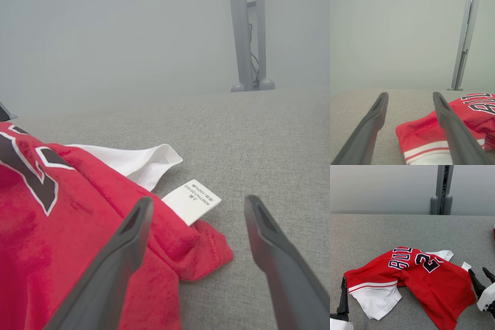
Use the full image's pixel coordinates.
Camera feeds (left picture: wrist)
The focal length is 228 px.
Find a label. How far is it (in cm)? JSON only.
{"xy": [190, 201], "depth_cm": 14.5}
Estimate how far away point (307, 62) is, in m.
0.559
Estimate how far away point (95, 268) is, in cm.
6.7
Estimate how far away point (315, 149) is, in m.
0.200
